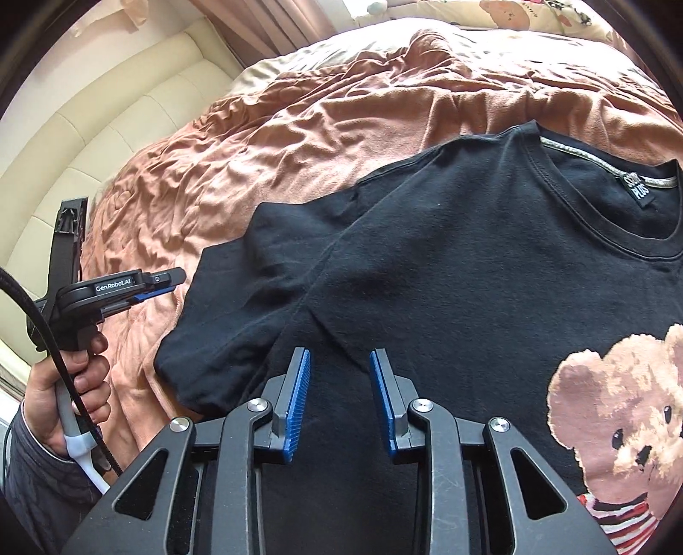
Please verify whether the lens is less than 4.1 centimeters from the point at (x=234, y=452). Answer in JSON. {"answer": false}
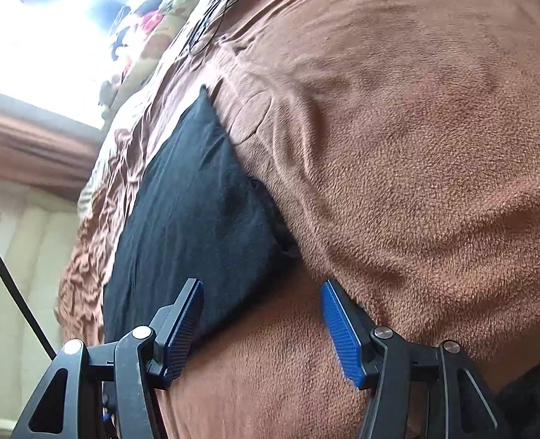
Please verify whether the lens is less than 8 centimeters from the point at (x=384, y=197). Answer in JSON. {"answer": false}
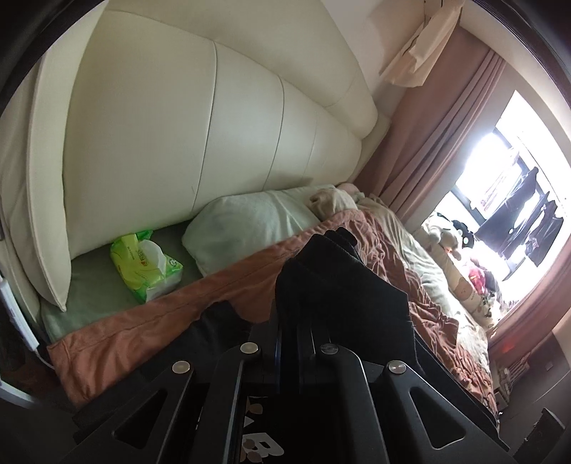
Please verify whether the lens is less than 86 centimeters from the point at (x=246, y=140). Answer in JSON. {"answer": true}
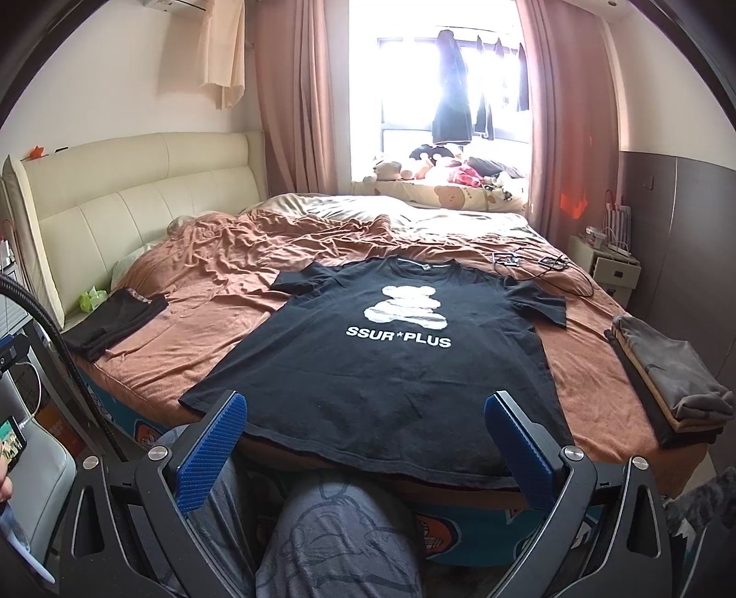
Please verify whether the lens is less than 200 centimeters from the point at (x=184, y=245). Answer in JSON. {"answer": true}
